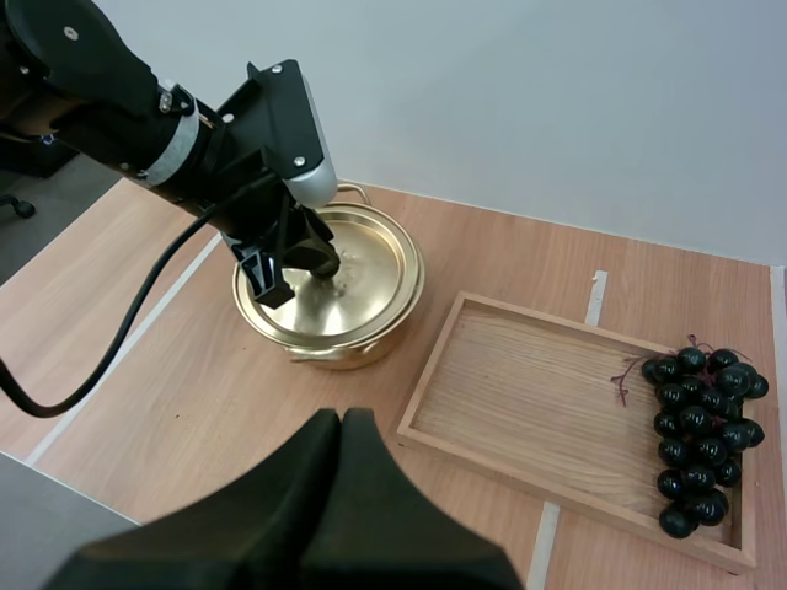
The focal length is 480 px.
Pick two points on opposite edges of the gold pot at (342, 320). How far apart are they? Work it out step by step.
Physical size ≈ 16.2 cm
Edges: (274, 340), (407, 233)
Apparent size = √((407 - 274)² + (340 - 233)²) = 171 px
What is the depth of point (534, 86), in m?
0.439
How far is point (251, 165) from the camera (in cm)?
27.7
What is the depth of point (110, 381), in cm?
48.1
